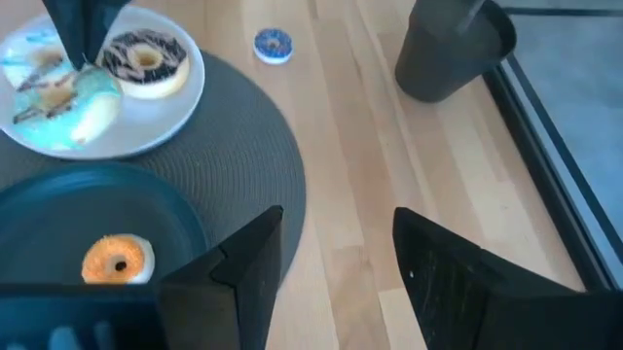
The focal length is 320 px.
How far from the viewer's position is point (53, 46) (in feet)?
1.00

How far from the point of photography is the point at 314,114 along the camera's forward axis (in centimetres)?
37.4

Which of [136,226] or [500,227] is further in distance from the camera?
[500,227]

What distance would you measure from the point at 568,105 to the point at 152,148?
2.04 m

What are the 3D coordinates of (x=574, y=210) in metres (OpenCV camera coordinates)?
(0.308, 0.043, 0.366)

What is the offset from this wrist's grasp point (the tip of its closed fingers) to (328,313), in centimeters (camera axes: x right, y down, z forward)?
(0.5, 10.9, 17.8)

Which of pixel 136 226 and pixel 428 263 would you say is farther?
pixel 136 226

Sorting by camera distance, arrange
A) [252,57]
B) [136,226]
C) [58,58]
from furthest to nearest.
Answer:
[252,57], [58,58], [136,226]

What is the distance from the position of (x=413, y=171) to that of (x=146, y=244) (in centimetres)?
28.3

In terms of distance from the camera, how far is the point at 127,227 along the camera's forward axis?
0.27 m

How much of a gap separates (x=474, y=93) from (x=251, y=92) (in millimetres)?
304

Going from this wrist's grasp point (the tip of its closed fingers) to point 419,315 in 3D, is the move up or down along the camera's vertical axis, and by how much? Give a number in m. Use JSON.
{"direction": "down", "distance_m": 0.022}

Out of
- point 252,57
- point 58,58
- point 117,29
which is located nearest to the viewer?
point 58,58

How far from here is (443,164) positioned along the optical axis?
0.38m

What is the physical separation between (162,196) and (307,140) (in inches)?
6.30

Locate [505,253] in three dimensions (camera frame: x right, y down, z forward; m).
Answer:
(0.214, 0.088, 0.345)

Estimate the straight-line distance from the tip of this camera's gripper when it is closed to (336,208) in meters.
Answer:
0.22

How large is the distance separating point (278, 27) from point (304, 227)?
0.27 meters

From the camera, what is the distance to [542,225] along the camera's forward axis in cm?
36.9

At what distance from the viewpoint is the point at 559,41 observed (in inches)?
74.60

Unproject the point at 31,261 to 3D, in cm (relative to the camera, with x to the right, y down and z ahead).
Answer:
(-22.5, 7.0, 25.1)

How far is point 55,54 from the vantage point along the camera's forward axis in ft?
0.99

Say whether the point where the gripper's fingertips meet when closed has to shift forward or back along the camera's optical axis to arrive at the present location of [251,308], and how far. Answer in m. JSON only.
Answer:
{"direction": "back", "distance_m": 0.042}

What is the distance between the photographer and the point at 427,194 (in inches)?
14.09

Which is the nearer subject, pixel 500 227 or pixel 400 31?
pixel 500 227

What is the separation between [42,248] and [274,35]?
322 mm

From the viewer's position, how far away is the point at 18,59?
29.4 centimetres
